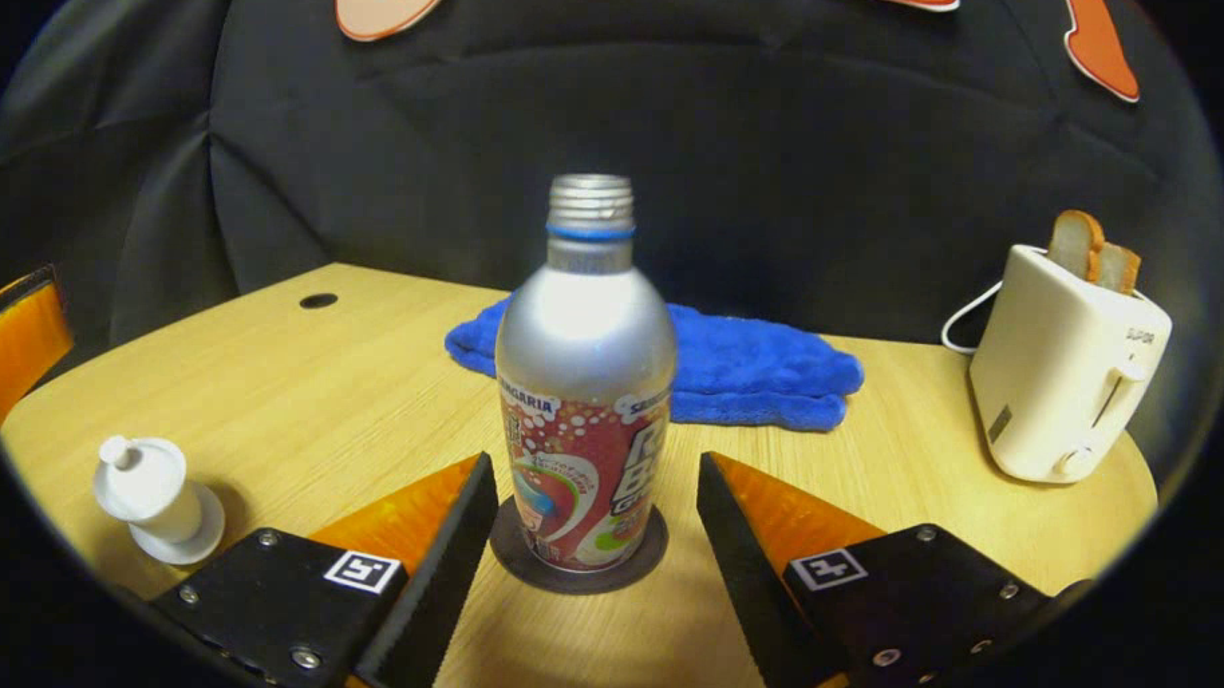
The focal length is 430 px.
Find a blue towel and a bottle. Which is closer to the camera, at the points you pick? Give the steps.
Blue towel: pixel (733, 392), depth ~ 30.1 cm
Bottle: pixel (584, 352), depth ~ 11.0 cm
Comparison: 11.0 < 30.1
Closer to the camera: bottle
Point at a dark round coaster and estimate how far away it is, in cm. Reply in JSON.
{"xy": [579, 582], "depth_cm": 15.7}
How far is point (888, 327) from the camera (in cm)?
39.5
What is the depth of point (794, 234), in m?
0.382
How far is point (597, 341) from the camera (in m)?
0.110
